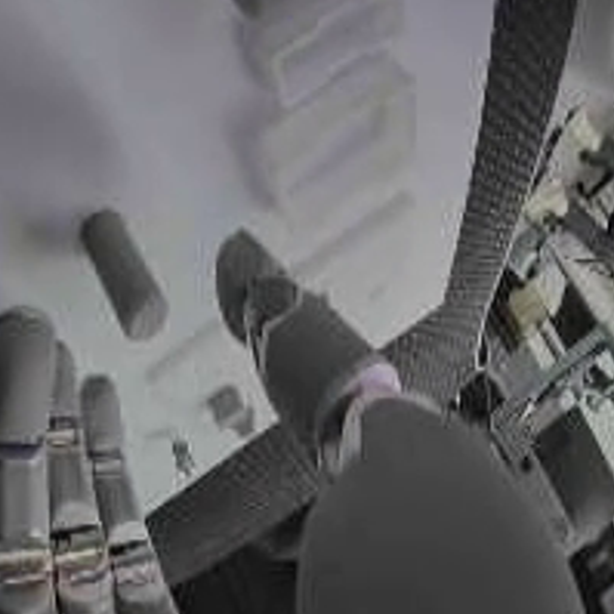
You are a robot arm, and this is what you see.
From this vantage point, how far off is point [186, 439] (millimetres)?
Estimated at 300 millimetres.
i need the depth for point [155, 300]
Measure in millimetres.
Depth: 122 millimetres.
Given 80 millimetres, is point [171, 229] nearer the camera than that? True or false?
False
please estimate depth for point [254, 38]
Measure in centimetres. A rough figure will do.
Point [254, 38] sits about 14 centimetres away.
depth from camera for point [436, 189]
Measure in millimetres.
Its depth is about 261 millimetres.
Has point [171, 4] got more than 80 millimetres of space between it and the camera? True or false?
True
